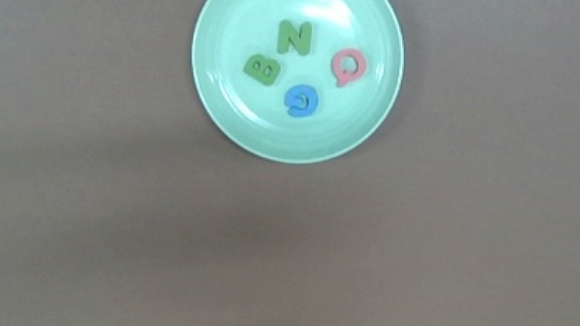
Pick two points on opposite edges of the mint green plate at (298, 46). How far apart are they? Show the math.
Real size ~ 19.7 cm
Edges: (192, 56), (403, 56)
Size in pixels = 403 - 192 = 211 px
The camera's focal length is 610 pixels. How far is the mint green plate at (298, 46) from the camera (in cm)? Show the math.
Distance = focal length * real size / size in pixels = 610 * 19.7 / 211 = 57.0 cm
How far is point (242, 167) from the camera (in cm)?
60.7
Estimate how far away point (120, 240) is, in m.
0.621
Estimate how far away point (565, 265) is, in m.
0.619
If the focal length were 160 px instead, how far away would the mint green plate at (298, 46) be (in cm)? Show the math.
Distance = focal length * real size / size in pixels = 160 * 19.7 / 211 = 14.9 cm
